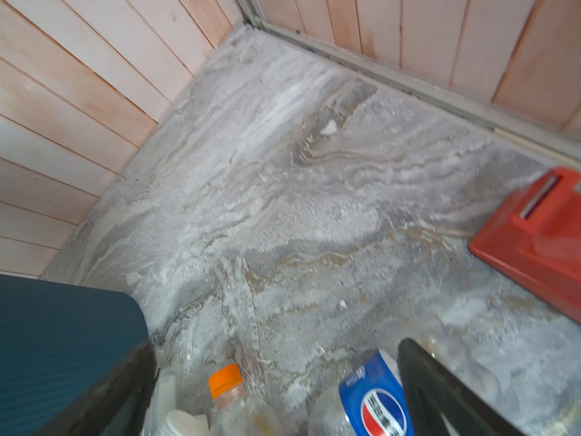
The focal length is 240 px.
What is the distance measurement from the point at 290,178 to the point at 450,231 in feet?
0.57

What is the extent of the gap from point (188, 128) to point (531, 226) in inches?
17.66

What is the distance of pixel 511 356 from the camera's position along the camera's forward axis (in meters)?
0.19

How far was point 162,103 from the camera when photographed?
1.601 feet

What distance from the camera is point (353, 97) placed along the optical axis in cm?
30.4

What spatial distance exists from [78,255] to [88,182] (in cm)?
14.1

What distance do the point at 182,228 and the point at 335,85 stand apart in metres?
0.29

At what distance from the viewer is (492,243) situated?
7.28 inches

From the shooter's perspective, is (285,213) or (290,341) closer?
(290,341)

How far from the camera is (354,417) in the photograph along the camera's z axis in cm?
16.5

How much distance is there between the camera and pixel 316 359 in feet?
0.78

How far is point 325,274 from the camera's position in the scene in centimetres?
25.7

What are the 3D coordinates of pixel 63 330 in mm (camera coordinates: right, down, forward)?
(-236, 109, 240)

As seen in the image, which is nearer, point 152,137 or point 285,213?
point 285,213

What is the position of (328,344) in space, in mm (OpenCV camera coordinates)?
(35, 113, 237)

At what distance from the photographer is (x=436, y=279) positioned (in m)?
0.22

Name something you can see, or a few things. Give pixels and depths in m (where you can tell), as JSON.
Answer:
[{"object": "Pepsi-labelled bottle", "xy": [378, 400], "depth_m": 0.163}, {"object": "orange-capped bottle", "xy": [231, 396]}, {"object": "red tape dispenser", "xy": [566, 242]}]

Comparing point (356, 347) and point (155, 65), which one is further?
point (155, 65)
